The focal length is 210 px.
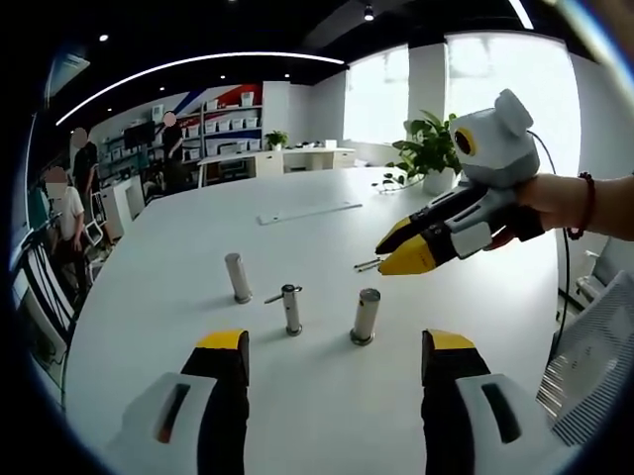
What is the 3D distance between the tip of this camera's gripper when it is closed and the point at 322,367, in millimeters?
90

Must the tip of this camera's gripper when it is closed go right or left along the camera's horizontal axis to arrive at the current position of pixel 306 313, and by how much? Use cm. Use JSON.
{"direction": "left", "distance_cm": 3.2}

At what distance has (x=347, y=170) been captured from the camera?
1195mm

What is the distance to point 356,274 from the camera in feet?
1.032

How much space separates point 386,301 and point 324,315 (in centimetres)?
8.5

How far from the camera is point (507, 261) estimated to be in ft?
1.127

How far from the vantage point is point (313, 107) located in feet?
15.876

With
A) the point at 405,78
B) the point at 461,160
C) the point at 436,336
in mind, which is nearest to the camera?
the point at 436,336

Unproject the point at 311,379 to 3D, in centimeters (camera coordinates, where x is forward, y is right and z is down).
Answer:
(16.5, -1.8, 13.0)

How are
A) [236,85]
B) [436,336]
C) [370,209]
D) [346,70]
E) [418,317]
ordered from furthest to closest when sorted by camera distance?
[236,85], [346,70], [370,209], [418,317], [436,336]

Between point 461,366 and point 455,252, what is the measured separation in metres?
0.105

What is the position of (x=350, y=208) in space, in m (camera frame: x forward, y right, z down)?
(0.589, 0.057, -0.093)

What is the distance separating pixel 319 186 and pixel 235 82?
5418 mm

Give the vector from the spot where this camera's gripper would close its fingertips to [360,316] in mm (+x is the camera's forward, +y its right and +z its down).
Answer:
(74, 25, 13)

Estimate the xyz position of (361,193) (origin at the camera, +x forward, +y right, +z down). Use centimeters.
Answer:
(73.0, 11.0, -17.0)

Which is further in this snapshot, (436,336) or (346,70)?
(346,70)

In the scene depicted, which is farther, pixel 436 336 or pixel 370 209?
pixel 370 209

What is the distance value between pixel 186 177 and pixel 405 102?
15.659 feet

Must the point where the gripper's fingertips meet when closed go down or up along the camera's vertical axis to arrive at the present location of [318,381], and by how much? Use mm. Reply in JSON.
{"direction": "down", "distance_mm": 73}

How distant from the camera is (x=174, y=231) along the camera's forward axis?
0.436 meters

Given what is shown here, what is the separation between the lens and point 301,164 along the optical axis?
438.8 centimetres

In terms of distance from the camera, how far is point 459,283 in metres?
0.289

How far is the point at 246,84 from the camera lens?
395.8 cm

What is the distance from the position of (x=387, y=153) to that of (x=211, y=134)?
397.5 centimetres

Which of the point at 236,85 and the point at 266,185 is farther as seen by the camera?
the point at 236,85

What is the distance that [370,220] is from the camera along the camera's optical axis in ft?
1.672

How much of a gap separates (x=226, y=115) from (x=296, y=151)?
273.5 cm
